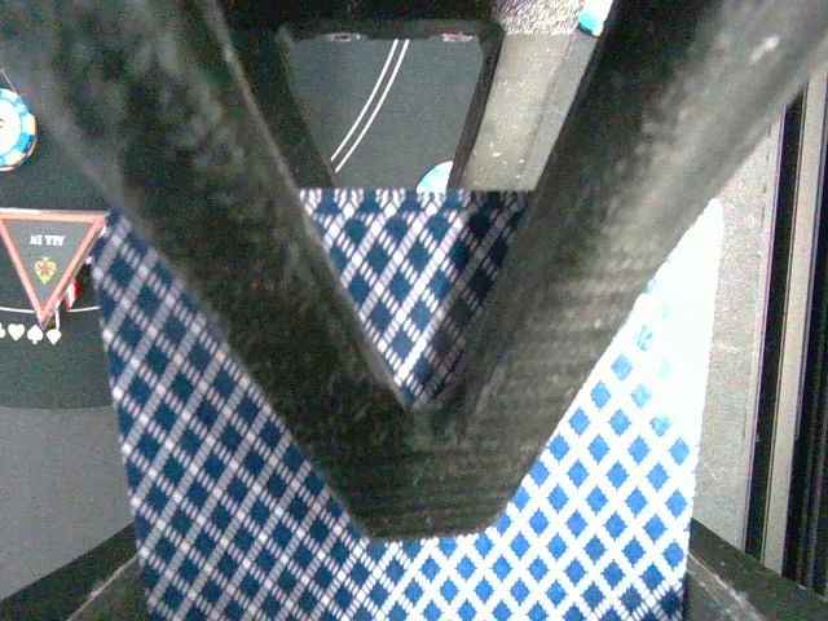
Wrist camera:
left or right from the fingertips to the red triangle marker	left
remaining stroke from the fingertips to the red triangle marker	6 inches
